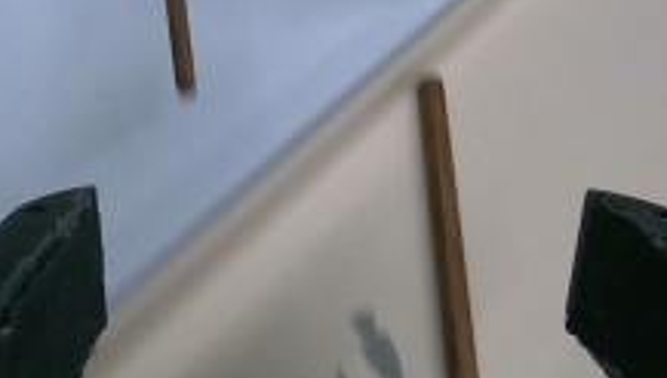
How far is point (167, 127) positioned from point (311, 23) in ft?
0.204

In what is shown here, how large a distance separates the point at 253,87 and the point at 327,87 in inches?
0.89

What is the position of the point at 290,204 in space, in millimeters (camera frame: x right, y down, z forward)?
(-12, 4, 178)

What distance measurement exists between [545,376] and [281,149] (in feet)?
0.299

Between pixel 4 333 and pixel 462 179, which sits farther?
pixel 462 179

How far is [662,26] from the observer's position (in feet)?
0.819

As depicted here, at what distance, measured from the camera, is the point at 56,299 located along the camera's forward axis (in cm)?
7.7

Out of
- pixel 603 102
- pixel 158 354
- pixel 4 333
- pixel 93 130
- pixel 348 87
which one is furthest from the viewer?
pixel 603 102

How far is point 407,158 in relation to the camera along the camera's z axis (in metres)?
0.196

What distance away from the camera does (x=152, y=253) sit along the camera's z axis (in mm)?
165

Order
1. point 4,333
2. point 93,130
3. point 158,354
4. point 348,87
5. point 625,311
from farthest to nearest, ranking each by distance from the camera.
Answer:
point 348,87
point 93,130
point 158,354
point 625,311
point 4,333

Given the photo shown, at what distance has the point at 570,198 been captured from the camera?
20.3cm

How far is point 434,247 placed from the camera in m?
0.184

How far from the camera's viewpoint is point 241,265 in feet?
0.552

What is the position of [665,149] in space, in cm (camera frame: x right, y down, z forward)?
(10.5, -1.3, 22.1)

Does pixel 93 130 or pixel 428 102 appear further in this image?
pixel 428 102

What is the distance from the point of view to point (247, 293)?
0.544ft

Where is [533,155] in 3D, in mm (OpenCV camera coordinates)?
(60, -10, 207)

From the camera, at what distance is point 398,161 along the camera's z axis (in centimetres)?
19.5

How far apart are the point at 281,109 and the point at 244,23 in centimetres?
3.4

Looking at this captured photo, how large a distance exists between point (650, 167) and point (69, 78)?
17.8 centimetres

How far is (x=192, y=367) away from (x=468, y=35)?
13.8cm

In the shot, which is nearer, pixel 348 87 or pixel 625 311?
pixel 625 311
